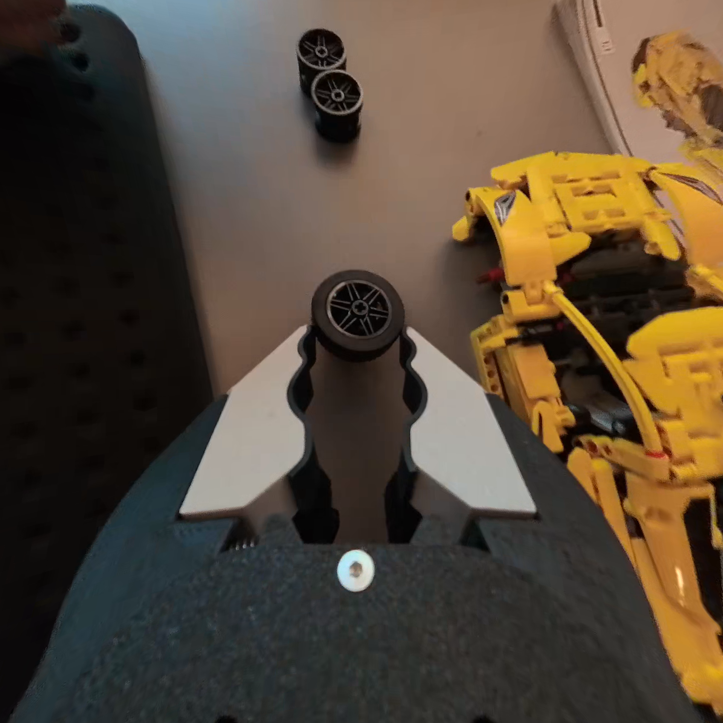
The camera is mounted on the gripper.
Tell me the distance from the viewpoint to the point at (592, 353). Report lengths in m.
0.147 metres.

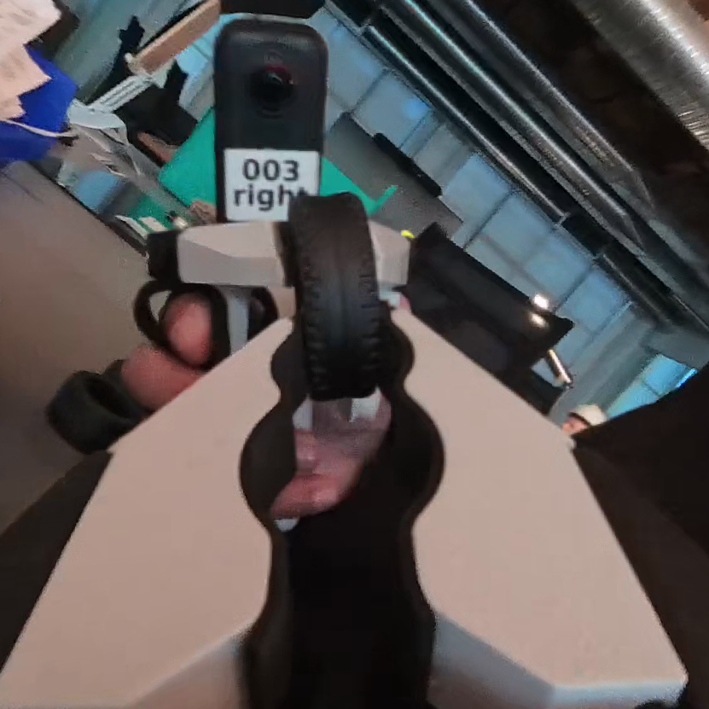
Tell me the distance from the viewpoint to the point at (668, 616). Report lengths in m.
0.071 metres.

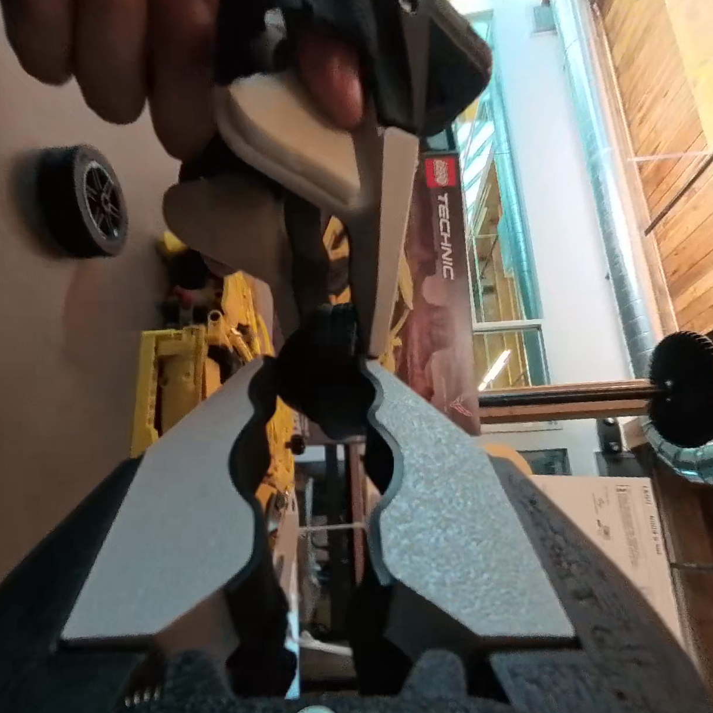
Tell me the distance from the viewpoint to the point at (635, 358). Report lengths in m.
3.438 metres.

